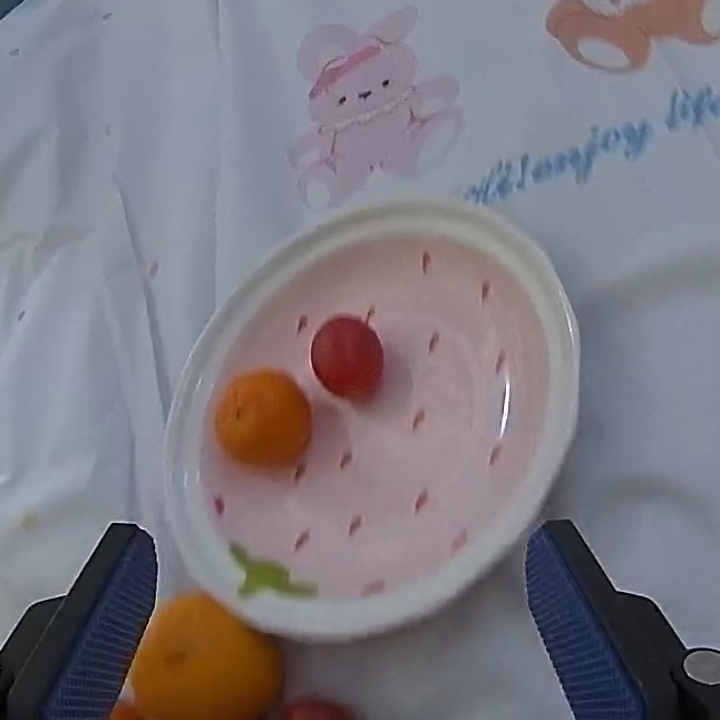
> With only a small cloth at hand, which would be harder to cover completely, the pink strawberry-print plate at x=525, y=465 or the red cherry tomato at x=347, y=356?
the pink strawberry-print plate
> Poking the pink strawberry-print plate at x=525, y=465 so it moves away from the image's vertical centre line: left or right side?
left
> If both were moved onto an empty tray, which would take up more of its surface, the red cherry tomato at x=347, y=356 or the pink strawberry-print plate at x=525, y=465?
the pink strawberry-print plate
